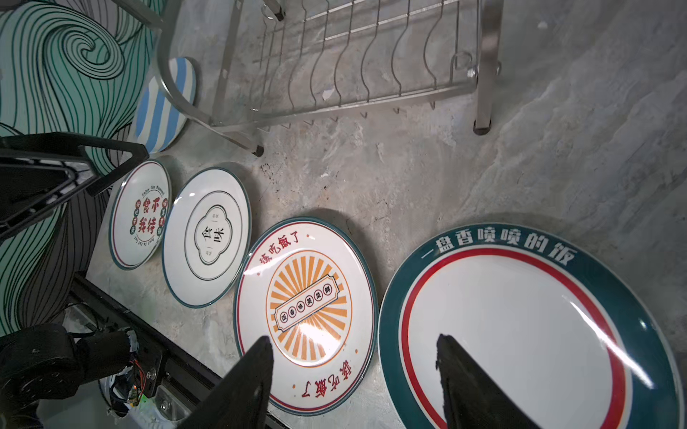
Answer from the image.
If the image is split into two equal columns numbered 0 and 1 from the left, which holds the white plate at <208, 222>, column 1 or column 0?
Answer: column 0
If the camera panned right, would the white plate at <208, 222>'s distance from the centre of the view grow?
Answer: yes
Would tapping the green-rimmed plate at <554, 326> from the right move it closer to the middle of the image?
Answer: yes
